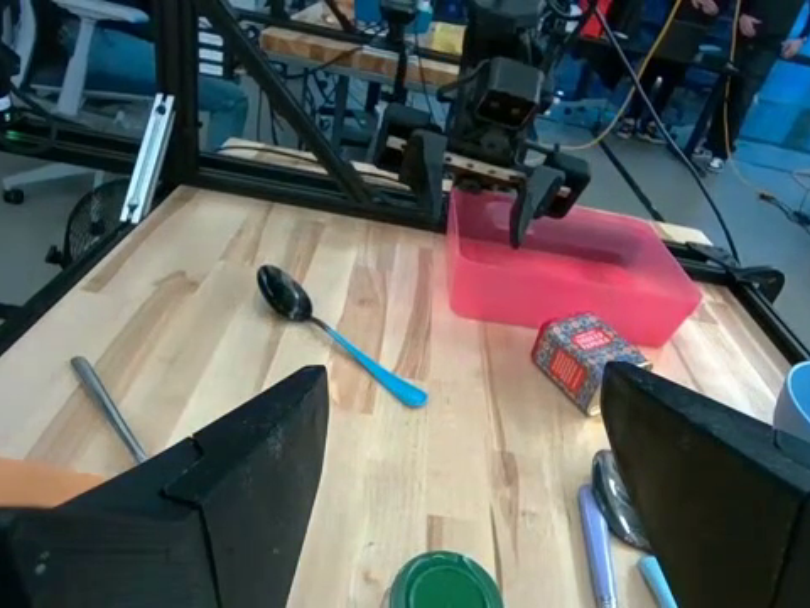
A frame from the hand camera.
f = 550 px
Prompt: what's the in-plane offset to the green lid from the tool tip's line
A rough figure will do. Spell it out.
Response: Left by five millimetres, down by one hundred twenty millimetres.

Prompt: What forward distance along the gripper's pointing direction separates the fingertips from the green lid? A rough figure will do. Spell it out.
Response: Sixty-three millimetres.

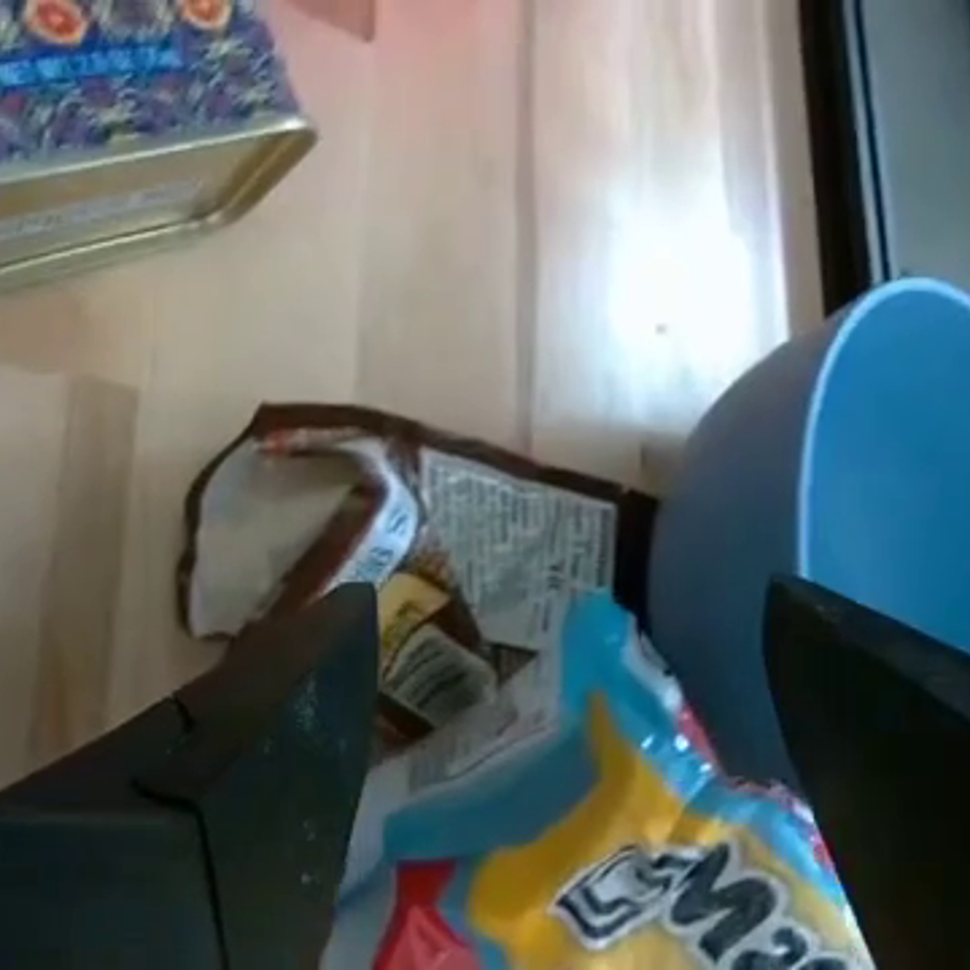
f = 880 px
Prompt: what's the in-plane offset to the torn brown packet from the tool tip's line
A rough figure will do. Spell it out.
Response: Left by thirty-seven millimetres, up by three millimetres.

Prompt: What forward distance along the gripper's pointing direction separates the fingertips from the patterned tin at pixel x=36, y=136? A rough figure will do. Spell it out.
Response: Twenty-seven millimetres.

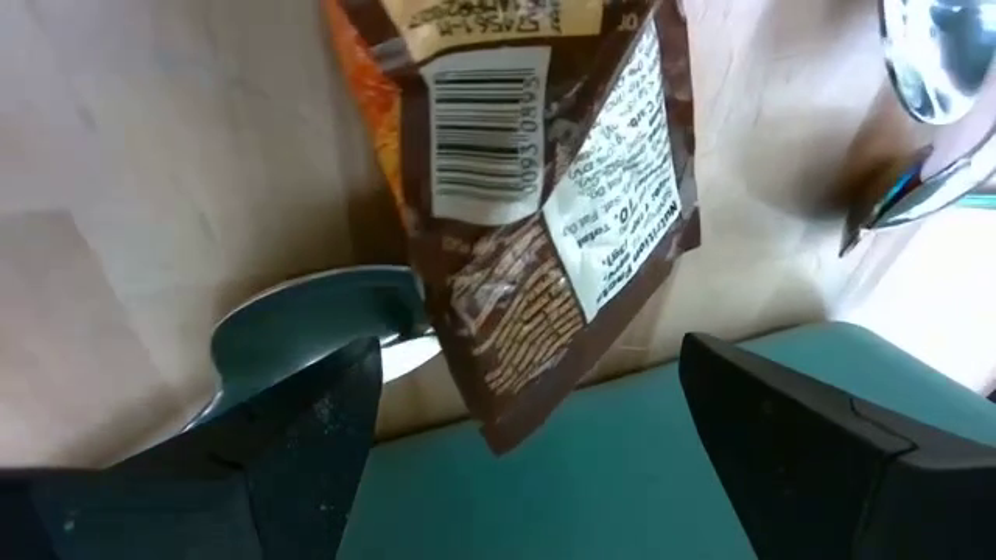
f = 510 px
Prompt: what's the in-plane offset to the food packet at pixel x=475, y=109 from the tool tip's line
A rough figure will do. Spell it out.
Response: Left by thirteen millimetres, up by fifty-two millimetres.

